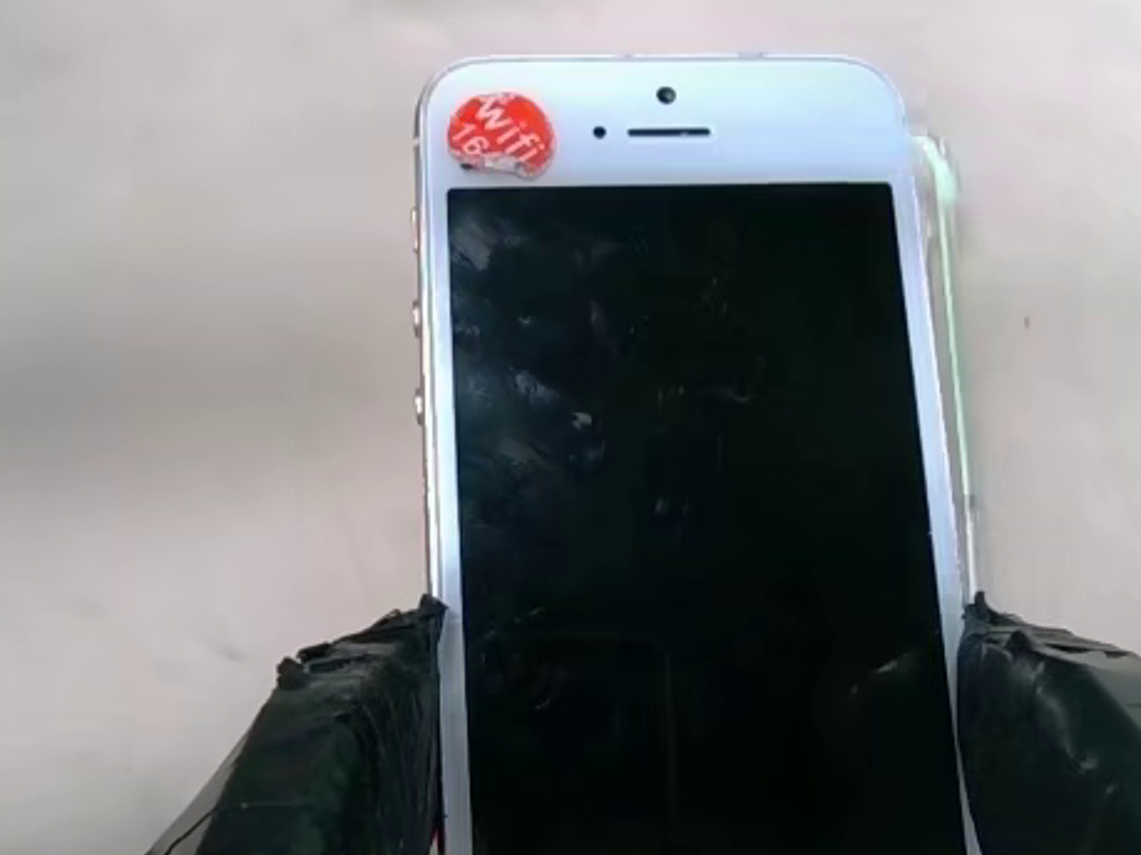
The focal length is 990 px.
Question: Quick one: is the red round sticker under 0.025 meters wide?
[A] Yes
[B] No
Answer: A

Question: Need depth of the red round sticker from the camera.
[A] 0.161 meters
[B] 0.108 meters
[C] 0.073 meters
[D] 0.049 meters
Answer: B

